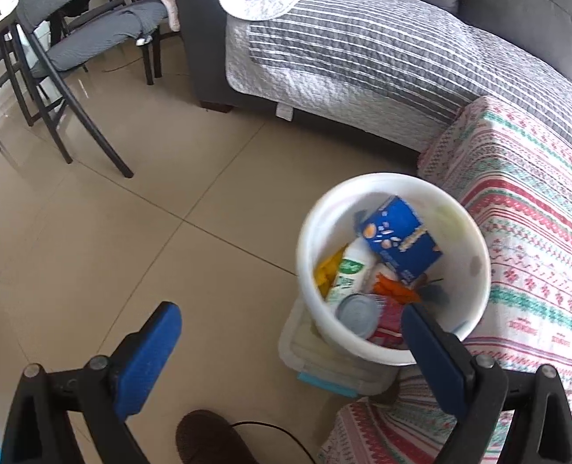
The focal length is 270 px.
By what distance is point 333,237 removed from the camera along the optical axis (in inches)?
11.87

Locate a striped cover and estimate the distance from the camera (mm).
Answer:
[368,41], 409 mm

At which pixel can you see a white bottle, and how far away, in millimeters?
(353, 270), 284 millimeters

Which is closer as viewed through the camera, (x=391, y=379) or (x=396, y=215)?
(x=396, y=215)

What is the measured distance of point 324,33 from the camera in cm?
43.3

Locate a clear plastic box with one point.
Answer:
(324, 362)

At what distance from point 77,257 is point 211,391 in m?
0.491

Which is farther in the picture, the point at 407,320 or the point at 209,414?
the point at 209,414

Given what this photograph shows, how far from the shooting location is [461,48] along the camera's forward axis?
0.353 metres

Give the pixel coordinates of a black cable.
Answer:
[277, 429]

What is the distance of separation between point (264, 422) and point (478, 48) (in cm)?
92.0

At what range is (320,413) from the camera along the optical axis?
1.330 ft

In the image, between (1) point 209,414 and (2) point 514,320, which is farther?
(1) point 209,414

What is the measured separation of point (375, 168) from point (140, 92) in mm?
1021

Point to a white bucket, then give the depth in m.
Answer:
(315, 217), 0.241 m

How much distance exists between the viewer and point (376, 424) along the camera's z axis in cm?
26.7

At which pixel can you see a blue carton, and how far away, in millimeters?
(403, 235), 263 millimeters

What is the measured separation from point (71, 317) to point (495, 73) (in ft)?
3.501

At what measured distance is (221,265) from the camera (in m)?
0.549

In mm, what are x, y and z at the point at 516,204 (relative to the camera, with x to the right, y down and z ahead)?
(264, -31, 226)

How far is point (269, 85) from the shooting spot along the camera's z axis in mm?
586

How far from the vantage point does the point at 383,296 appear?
10.18 inches

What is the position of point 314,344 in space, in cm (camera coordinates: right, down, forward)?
(3.8, 15.4, 34.7)
